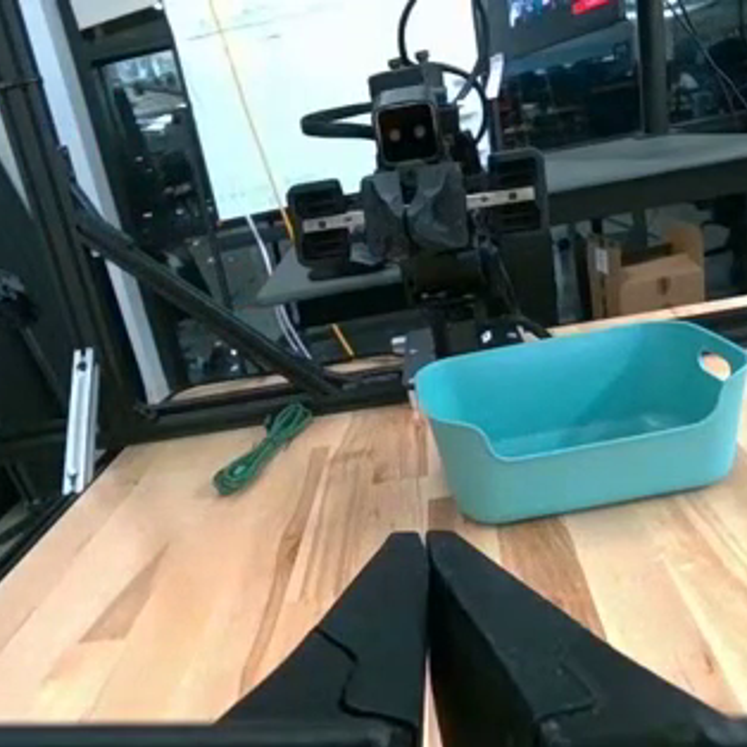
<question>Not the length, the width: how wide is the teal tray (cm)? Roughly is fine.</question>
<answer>Measured across, the teal tray comes to 19 cm.</answer>
